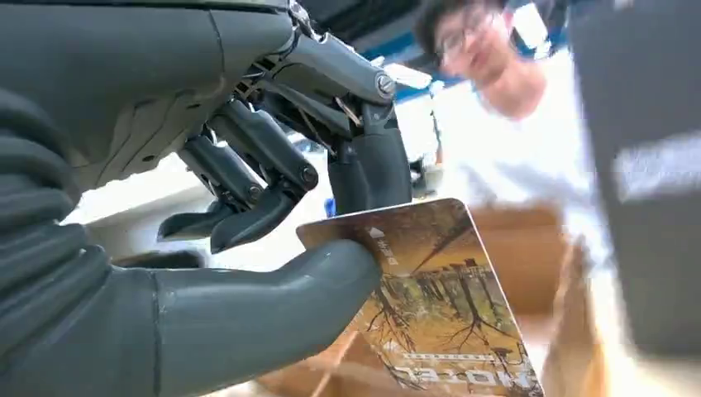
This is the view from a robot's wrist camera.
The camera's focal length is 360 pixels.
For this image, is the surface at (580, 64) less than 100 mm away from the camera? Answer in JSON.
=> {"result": false}
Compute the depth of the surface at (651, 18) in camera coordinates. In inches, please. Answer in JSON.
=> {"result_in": 8.6}
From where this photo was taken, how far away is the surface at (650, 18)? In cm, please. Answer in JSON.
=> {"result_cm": 21.9}
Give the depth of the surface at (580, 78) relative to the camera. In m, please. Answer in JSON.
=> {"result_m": 0.242}
